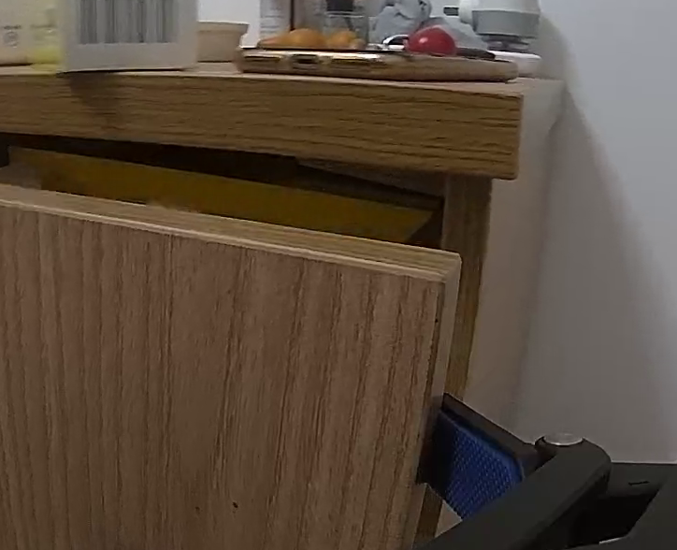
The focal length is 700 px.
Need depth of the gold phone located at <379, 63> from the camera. 21.1 centimetres
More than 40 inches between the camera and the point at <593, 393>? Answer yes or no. No
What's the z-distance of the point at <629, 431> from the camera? 65.4 centimetres
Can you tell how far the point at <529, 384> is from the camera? 68.2 centimetres
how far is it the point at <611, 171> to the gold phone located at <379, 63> 45.6 centimetres
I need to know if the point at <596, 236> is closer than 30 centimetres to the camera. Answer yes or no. No
